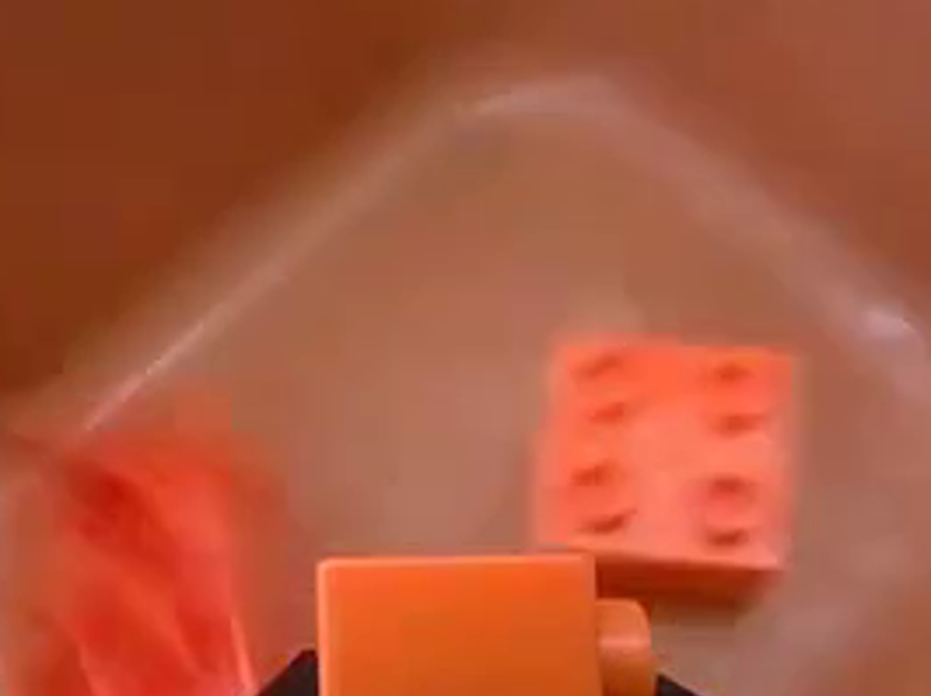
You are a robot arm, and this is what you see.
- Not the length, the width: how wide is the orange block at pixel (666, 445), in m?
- Around 0.034m
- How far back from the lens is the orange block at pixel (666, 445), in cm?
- Around 15.3cm
